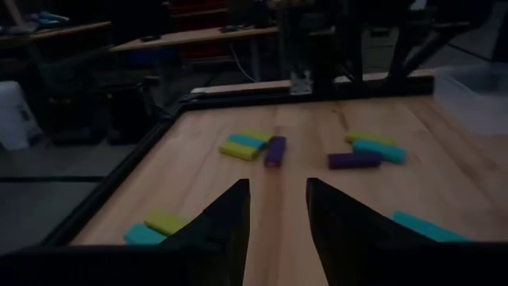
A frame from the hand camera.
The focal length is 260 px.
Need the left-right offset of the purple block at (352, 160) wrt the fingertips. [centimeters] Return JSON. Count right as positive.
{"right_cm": 13.4}
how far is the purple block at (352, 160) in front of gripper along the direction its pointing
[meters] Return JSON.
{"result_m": 0.261}
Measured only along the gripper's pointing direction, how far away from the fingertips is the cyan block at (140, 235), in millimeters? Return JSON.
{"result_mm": 157}
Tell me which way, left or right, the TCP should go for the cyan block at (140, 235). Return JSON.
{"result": "left"}
